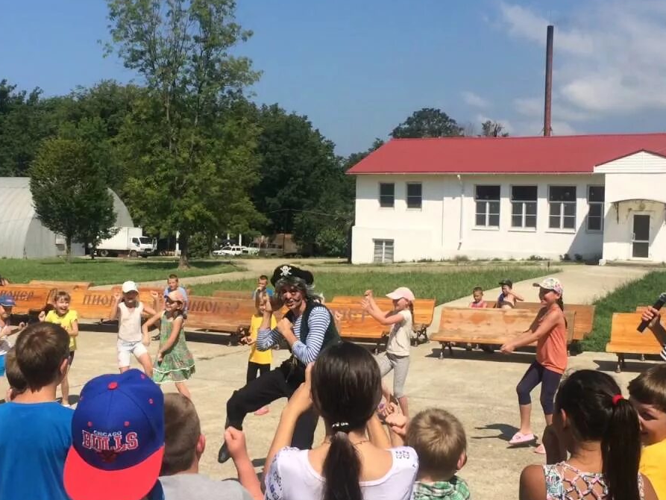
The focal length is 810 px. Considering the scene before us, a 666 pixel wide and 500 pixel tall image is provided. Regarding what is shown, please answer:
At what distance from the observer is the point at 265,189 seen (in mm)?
75611

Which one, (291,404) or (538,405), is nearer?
(291,404)

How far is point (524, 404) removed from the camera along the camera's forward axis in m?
8.30

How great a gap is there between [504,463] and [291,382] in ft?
8.79

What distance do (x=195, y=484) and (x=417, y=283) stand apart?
2519 cm

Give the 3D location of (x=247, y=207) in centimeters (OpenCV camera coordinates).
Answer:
(-464, -234, 4415)

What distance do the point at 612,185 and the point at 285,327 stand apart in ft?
113

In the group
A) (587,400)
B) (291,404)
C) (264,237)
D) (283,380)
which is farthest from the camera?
(264,237)

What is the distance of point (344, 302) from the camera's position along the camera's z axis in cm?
1712

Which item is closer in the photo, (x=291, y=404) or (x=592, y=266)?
(x=291, y=404)

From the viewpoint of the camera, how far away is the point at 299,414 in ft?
11.9

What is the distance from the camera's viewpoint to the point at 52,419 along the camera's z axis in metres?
3.56

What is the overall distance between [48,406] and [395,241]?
41.4 m

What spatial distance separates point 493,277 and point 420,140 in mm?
19919

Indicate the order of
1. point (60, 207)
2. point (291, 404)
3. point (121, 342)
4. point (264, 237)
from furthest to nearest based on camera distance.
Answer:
1. point (264, 237)
2. point (60, 207)
3. point (121, 342)
4. point (291, 404)

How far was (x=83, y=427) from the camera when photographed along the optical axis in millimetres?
2536

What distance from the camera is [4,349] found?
9577 mm

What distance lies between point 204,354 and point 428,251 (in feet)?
98.2

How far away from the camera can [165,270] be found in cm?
3848

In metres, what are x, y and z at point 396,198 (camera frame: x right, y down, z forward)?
(3.50, -2.83, 44.96)

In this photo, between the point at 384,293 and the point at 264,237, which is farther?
the point at 264,237

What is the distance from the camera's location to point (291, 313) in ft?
21.1

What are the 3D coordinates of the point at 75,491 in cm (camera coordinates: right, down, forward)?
(-81, 75, 252)
